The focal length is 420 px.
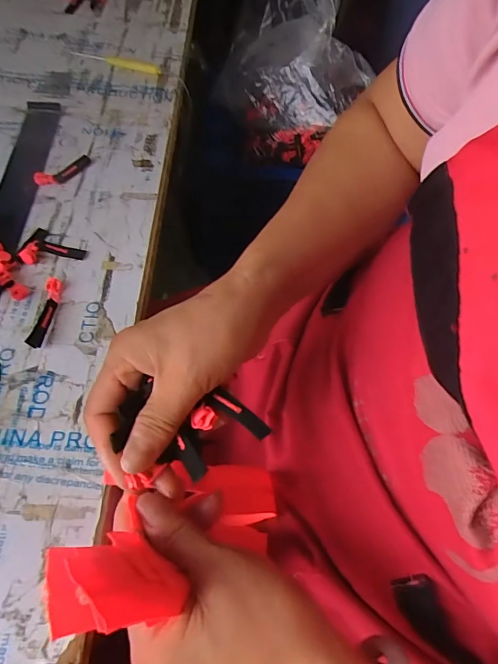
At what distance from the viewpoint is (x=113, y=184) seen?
17.78 inches

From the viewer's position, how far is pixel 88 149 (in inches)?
18.65

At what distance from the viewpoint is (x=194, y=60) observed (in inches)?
35.09

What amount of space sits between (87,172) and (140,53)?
0.236m

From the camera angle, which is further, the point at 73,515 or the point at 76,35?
the point at 76,35

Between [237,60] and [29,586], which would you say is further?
[237,60]

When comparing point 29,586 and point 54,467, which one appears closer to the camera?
point 29,586

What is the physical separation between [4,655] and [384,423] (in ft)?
0.896

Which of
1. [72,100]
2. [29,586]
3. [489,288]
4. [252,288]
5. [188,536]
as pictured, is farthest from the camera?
[72,100]

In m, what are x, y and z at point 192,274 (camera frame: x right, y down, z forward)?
(-0.106, -0.109, 0.783)

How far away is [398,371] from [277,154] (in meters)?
0.582

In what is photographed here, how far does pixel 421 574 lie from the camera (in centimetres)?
24.9

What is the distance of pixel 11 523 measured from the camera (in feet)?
0.958

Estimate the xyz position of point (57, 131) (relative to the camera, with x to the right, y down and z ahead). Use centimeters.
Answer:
(-22.2, -23.3, 48.5)

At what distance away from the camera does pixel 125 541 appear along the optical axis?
0.201 metres

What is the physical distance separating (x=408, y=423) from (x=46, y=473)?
257mm

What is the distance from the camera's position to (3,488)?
302 millimetres

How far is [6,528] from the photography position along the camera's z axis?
290 millimetres

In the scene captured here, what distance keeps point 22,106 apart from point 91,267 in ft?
0.849

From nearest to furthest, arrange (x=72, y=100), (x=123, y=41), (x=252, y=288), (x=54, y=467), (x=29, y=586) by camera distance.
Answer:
(x=252, y=288)
(x=29, y=586)
(x=54, y=467)
(x=72, y=100)
(x=123, y=41)

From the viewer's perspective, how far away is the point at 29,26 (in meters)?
0.582

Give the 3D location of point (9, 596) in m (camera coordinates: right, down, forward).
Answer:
(-0.156, 0.172, 0.272)

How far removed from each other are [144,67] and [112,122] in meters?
0.113
